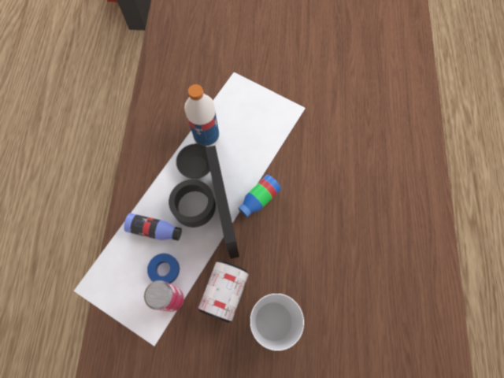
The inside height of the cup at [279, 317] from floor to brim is 12 cm.
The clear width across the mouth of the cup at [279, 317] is 10 cm.
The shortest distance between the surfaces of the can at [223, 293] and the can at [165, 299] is 4 cm.
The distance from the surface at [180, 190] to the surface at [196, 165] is 9 cm.
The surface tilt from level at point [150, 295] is 0 degrees.
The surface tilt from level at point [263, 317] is 0 degrees.
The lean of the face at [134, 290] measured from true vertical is 90 degrees.
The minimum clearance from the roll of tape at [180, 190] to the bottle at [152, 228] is 1 cm.
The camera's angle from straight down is 20 degrees.
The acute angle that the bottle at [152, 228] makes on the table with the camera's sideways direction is 13 degrees.
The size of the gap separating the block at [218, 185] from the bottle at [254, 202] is 2 cm.
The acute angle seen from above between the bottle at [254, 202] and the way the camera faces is 45 degrees.
